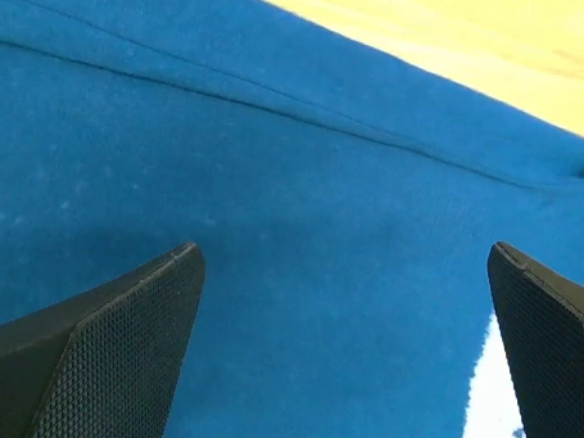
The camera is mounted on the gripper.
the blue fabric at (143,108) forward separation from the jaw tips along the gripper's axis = 5.1 centimetres
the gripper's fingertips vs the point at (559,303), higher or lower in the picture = Higher
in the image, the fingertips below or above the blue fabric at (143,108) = Below
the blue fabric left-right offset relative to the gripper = Left 7.0 centimetres
